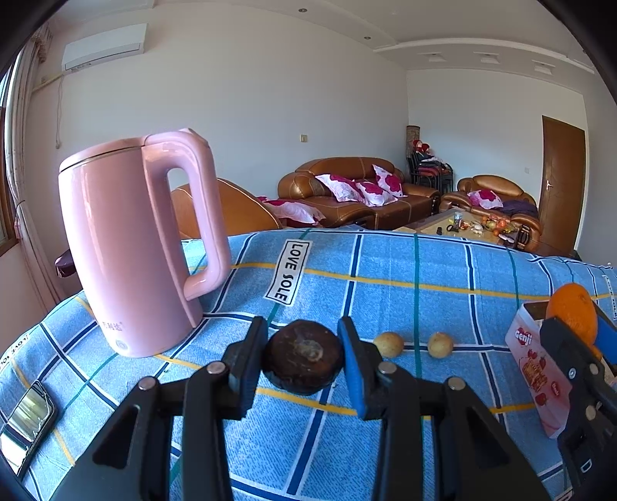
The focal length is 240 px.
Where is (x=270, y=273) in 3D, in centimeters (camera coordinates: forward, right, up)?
(29.3, -3.9, -1.3)

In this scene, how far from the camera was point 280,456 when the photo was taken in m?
0.118

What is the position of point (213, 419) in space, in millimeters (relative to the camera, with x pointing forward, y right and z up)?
(51, -24, -43)

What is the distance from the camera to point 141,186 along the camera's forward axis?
164 mm

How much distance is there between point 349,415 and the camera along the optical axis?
0.489ft

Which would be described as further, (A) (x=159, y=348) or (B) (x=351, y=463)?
(A) (x=159, y=348)

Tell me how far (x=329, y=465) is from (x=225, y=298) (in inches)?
8.83

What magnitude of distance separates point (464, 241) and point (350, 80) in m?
3.366

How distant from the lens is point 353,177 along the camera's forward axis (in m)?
2.576

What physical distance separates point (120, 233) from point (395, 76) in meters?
4.676

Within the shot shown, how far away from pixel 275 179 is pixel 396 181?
1591 millimetres

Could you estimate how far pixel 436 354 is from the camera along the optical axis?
18.0 cm

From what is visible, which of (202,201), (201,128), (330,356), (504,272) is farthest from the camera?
(201,128)

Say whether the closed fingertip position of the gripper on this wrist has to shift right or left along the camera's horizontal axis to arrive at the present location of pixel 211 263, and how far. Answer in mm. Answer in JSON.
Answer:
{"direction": "left", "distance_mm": 86}

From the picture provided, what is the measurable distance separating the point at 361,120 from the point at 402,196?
126.2 cm

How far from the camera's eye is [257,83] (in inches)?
72.39

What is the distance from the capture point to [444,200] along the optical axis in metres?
2.763

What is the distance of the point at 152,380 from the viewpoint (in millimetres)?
62

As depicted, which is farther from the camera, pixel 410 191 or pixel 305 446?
pixel 410 191

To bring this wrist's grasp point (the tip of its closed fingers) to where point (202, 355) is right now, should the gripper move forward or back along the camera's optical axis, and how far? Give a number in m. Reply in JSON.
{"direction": "forward", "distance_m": 0.074}

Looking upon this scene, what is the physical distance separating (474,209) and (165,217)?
3252mm

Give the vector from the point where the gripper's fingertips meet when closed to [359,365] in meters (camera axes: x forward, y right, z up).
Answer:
(-0.054, 0.021, -0.001)

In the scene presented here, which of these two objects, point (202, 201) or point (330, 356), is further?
point (202, 201)

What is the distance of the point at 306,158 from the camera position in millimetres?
2518

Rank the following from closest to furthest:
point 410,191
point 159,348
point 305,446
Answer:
point 305,446 < point 159,348 < point 410,191

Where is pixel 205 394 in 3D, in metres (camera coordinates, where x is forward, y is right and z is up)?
(0.060, -0.029, -0.040)

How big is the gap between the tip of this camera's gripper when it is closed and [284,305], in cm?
13.6
